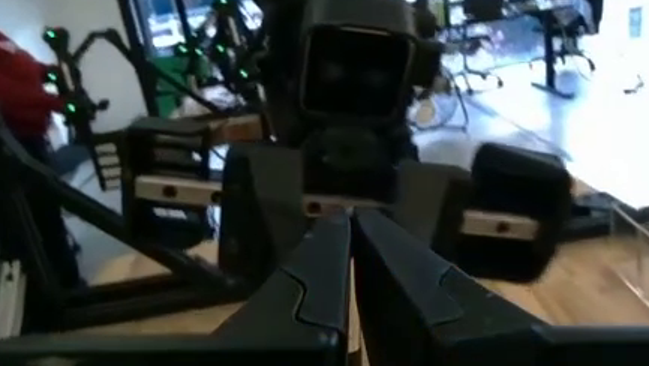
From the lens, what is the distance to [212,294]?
0.60 metres

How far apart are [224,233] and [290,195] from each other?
0.03m

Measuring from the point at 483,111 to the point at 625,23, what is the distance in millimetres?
1600

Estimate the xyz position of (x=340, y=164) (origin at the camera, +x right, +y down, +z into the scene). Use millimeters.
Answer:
(7, -8, 201)

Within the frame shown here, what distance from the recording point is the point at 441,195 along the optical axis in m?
0.18

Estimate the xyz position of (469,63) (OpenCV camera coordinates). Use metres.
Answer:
(1.319, -1.086, 4.397)

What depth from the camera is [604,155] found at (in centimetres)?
282.4

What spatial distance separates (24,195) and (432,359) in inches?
23.57

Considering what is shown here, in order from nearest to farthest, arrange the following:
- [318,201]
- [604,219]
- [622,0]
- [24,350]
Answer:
[24,350], [318,201], [604,219], [622,0]

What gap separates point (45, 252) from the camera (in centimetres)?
58.5

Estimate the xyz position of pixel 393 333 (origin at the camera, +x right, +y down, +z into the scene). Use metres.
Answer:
(0.010, 0.023, 0.077)

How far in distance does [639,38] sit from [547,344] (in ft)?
16.80

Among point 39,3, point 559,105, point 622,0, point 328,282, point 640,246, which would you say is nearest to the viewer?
point 328,282

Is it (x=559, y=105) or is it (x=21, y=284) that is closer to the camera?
(x=21, y=284)

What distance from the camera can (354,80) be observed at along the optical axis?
20.3cm

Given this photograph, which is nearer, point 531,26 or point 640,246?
point 640,246

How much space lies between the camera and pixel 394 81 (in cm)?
20.3

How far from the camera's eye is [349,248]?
8.5cm

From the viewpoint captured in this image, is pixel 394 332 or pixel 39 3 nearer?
pixel 394 332

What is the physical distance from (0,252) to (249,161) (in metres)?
0.52

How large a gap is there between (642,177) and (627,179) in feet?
0.23

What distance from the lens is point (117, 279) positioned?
681 mm

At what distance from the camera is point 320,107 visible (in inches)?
8.34
